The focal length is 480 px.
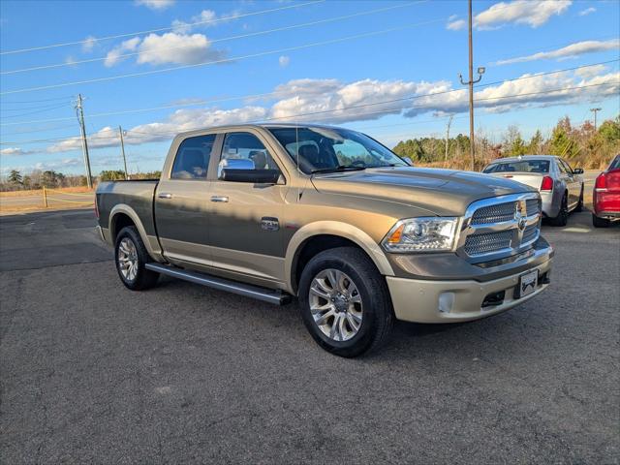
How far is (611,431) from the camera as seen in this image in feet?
8.61

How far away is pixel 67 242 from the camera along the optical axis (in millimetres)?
11219

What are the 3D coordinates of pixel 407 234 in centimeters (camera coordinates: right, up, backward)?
(68, -2, -335)

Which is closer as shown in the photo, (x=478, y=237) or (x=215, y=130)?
(x=478, y=237)

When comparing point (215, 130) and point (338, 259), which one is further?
point (215, 130)

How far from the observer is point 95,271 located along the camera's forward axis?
25.0ft

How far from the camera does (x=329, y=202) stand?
3.78 m

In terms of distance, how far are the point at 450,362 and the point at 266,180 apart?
6.89 ft

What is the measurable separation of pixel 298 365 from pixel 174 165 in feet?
9.97

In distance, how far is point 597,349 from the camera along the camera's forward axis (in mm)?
3752

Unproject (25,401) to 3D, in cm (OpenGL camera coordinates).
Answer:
(-192, -114, -323)

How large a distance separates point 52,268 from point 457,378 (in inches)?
278

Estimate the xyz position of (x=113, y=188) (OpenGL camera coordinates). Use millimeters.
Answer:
(-2667, 599, -6496)

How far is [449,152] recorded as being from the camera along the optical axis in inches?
2785

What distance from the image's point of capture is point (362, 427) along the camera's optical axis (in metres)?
2.74

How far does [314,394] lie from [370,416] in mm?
448

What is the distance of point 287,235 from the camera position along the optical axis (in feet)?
13.4

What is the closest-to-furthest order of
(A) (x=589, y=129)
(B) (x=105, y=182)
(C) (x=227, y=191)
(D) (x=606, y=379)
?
(D) (x=606, y=379) → (C) (x=227, y=191) → (B) (x=105, y=182) → (A) (x=589, y=129)

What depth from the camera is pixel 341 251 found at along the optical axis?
12.2 feet

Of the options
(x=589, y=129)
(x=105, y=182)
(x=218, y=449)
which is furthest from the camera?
(x=589, y=129)

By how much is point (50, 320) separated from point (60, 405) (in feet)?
7.34

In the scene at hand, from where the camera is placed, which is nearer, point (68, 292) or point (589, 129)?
point (68, 292)

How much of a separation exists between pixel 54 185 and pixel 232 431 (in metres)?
79.5
